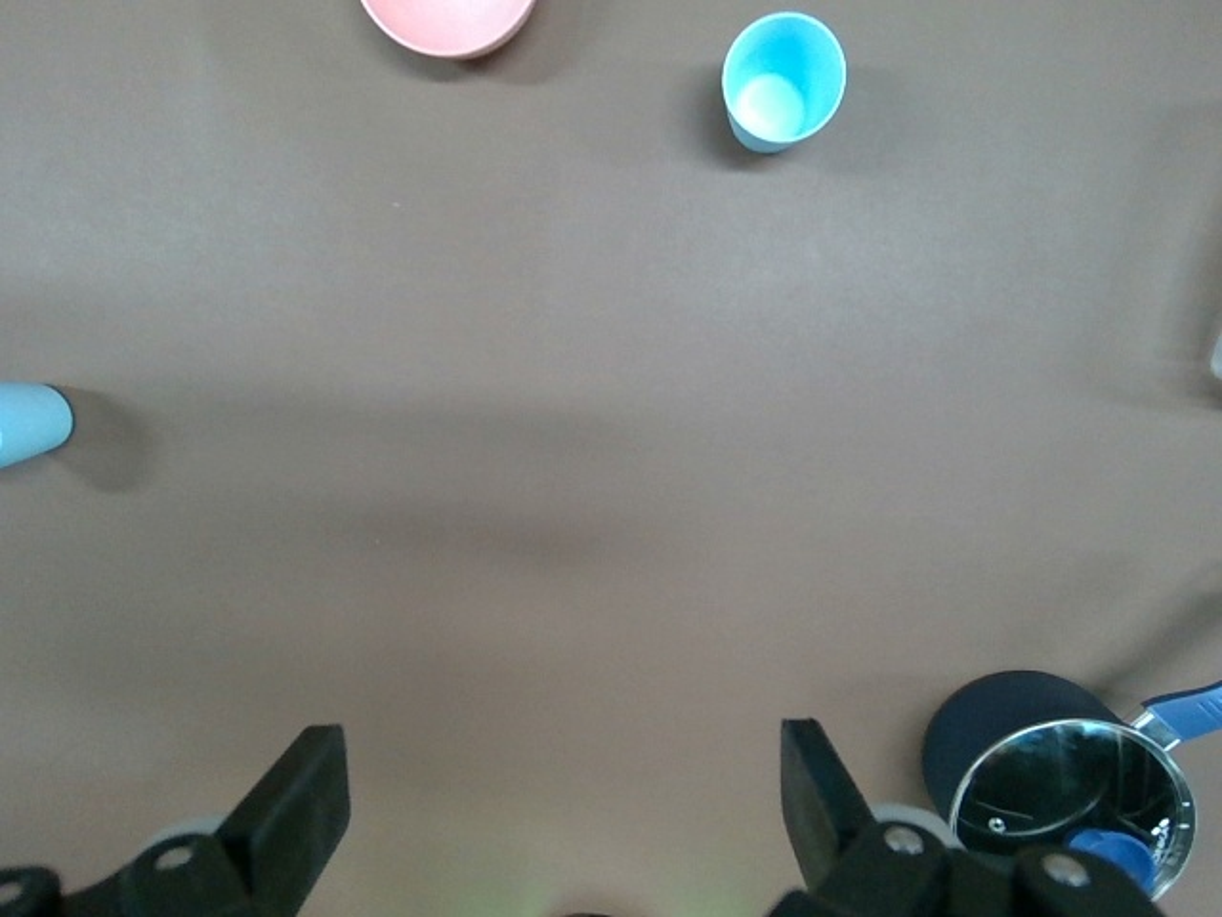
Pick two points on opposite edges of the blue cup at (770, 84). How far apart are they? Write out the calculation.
Actual size ≈ 8.3 cm
Edge pixels: (727, 106), (841, 49)
Size in the image = sqrt((841 - 727)^2 + (106 - 49)^2) = 127 px
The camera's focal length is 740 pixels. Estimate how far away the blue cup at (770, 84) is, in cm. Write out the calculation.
Depth = focal length * actual size / size in the image = 740 * 8.3 / 127 = 48.4 cm
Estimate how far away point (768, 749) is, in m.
0.635
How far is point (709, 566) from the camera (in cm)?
60.8
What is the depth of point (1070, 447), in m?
0.564
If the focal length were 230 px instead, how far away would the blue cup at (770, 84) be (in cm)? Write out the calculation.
Depth = focal length * actual size / size in the image = 230 * 8.3 / 127 = 15.0 cm
